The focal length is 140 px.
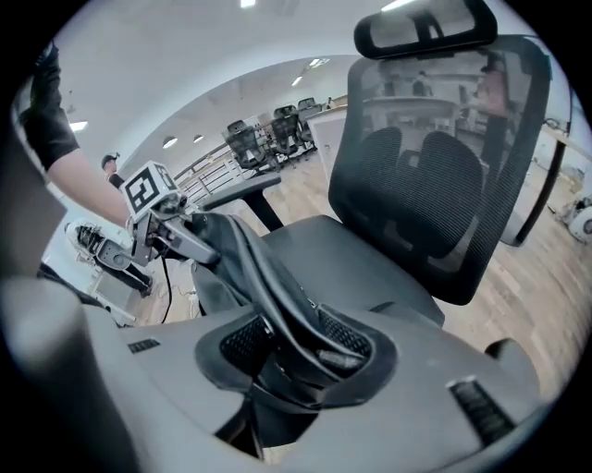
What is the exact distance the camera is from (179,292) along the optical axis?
3.872ft

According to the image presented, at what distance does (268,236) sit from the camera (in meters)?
0.470

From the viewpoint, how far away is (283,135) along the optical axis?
81.68 inches

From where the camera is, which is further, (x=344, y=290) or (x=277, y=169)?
(x=277, y=169)

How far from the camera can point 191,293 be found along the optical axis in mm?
1112

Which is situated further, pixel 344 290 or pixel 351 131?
pixel 351 131

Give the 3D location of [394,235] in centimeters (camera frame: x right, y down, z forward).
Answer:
(24.3, 1.2, 30.3)

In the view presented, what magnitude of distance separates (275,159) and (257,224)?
1.873m

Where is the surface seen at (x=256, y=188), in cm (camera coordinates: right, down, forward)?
(-11.6, -12.1, 38.8)

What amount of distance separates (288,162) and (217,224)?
3.161 meters

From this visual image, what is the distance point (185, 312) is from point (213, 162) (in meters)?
2.168

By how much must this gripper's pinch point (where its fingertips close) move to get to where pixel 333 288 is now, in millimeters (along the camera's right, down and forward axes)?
(91, 80, 189)

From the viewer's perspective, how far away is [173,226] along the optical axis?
0.539 ft

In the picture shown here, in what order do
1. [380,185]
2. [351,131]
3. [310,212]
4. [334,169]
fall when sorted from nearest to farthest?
[380,185], [351,131], [334,169], [310,212]

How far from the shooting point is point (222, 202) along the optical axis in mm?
371

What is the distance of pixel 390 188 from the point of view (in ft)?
0.911

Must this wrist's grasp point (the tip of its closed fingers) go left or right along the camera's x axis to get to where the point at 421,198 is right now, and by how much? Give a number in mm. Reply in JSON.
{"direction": "right", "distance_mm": 254}

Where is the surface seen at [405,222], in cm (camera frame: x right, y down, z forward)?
(24.2, -1.8, 26.2)

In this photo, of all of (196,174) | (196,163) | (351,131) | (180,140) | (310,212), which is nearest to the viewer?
(351,131)

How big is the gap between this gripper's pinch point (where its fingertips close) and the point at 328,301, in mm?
212

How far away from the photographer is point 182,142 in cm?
431.3

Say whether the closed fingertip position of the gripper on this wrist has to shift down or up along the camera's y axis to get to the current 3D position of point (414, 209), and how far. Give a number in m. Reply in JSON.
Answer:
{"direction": "up", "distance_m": 0.096}

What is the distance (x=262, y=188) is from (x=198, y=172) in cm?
218.7

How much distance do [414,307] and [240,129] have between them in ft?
9.206

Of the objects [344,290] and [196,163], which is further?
[196,163]

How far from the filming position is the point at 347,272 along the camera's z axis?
31.7 cm

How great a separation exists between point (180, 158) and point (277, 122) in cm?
567.1
